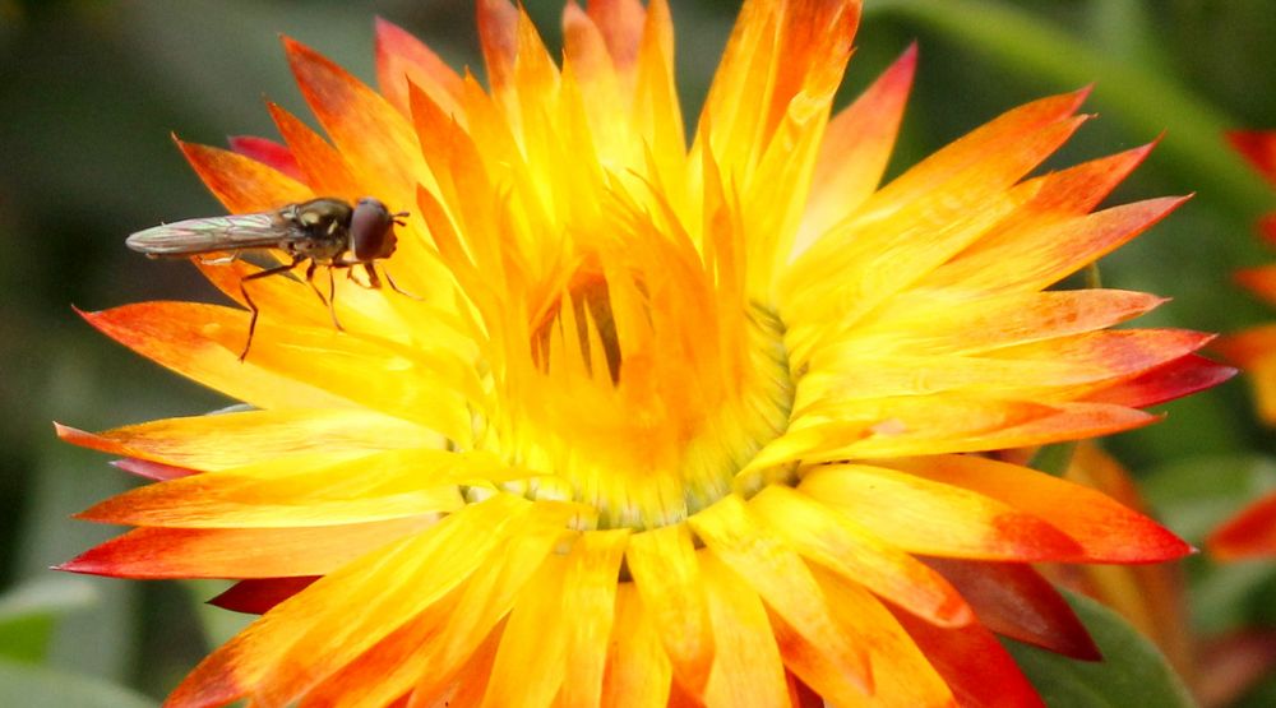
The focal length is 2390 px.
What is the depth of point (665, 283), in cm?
7.8
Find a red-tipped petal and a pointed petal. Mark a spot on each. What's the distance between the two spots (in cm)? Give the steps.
Red-tipped petal: pixel (239, 550), depth ≈ 7.6 cm
Pointed petal: pixel (305, 491), depth ≈ 7.6 cm
Difference across the image ≈ 0.3 cm
Depth difference = 7.6 - 7.6 = 0.0 cm
Distance = √(difference across the image² + depth difference²) = √(0.3² + 0.0²) = 0.3 cm
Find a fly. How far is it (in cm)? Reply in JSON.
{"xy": [287, 235], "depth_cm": 8.0}
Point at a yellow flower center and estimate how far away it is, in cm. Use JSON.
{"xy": [642, 394], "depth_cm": 7.7}
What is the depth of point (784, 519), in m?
0.075
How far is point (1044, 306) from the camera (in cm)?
7.5
